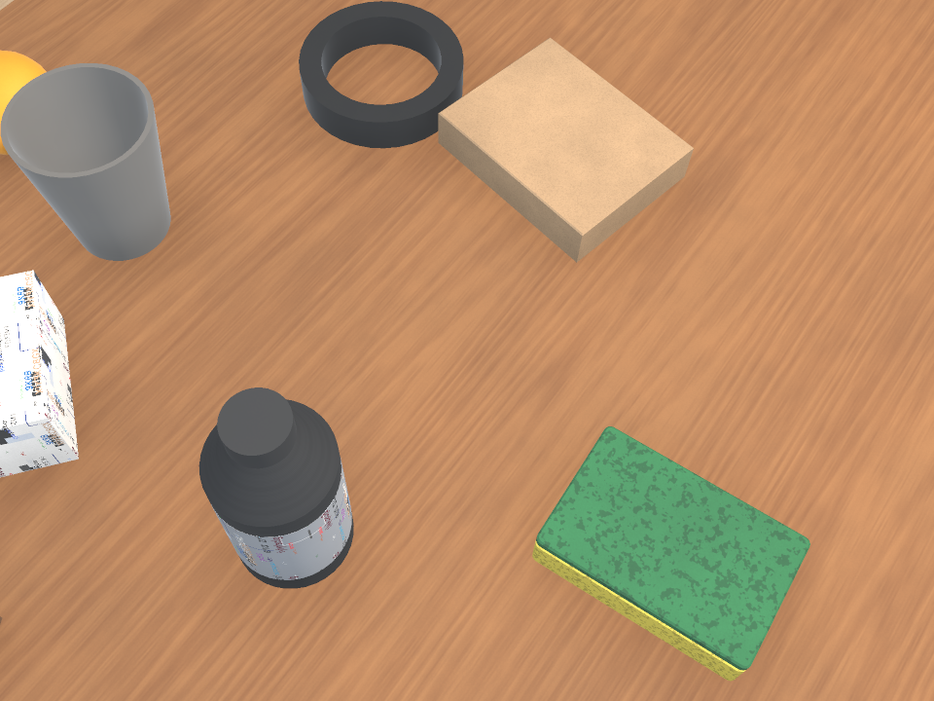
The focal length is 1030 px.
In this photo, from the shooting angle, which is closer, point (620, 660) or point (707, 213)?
point (620, 660)

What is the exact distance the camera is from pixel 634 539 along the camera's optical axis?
0.494 m

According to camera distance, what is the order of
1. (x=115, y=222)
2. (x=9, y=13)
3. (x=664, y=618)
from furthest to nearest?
(x=9, y=13), (x=115, y=222), (x=664, y=618)

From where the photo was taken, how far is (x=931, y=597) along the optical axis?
1.689ft

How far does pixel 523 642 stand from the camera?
1.637 feet

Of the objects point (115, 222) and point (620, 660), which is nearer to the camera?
point (620, 660)

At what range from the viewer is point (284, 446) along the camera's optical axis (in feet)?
1.341

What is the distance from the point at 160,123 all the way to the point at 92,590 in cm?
30.1

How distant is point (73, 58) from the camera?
67.7cm

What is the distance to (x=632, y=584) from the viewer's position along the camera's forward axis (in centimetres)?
48.4

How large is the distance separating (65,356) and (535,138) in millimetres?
297

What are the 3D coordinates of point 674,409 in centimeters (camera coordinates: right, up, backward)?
(11.4, -3.2, -56.2)

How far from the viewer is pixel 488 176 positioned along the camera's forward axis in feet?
2.051

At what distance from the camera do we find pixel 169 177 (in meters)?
0.631

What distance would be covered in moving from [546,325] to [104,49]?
0.354m

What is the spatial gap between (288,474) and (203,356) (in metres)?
0.173

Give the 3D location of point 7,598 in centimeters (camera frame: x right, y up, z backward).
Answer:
(-22.5, -12.1, -50.3)
